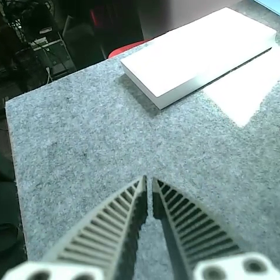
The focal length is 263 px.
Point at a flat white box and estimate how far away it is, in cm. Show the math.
Pixel: (198, 52)
Endpoints: (136, 86), (254, 21)
Size in the image = √((254 - 136)² + (86 - 21)²) = 135 px
Real size ≈ 19.0 cm
Distance from the camera = focal length · real size / size in the image = 263 · 19.0 / 135 = 37.0 cm
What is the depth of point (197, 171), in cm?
25.9
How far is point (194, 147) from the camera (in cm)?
27.8
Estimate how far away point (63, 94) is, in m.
0.370
